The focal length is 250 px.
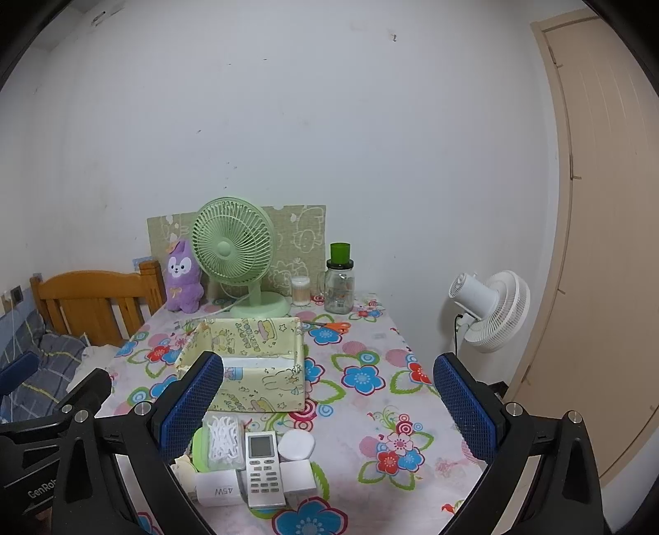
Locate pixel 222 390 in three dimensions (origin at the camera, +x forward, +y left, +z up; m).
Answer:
(0.334, 0.158, -0.163)

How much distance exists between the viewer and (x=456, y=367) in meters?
0.09

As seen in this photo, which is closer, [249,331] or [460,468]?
[460,468]

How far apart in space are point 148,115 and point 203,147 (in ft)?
0.89

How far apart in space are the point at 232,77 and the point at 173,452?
0.88 m

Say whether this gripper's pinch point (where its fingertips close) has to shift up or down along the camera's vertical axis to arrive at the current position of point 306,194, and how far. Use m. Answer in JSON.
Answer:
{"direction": "up", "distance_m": 0.297}

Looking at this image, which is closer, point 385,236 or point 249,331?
point 249,331

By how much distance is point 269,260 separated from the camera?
0.57 meters

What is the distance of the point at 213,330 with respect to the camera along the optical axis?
460 mm

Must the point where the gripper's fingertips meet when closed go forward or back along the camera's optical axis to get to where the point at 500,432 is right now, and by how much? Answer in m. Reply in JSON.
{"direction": "back", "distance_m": 0.075}

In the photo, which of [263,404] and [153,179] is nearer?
[263,404]

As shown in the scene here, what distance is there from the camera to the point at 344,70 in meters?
0.58

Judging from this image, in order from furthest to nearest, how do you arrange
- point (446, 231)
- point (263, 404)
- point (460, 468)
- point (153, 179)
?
point (446, 231) > point (153, 179) > point (263, 404) > point (460, 468)

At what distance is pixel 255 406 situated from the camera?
1.153 ft

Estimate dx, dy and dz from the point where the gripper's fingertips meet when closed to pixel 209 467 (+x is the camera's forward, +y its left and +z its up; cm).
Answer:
(11.2, 15.6, -20.8)

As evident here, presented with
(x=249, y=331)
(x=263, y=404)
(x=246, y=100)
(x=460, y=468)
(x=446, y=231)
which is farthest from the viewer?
(x=446, y=231)

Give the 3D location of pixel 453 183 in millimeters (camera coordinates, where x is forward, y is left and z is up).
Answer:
(742, -428, 337)

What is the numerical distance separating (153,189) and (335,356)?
752mm

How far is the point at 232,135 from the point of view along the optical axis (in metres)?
0.62

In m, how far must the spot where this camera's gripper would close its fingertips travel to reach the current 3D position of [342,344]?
0.44

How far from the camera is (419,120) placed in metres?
0.66

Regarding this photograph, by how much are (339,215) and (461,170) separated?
1.521 ft

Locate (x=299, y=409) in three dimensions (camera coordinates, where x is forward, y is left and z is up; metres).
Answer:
(0.363, 0.044, -0.199)

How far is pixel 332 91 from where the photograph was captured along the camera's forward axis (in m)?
0.61

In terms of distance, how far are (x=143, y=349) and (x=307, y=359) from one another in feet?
1.36

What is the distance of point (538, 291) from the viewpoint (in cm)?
95.2

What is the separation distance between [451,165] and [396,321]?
58.9cm
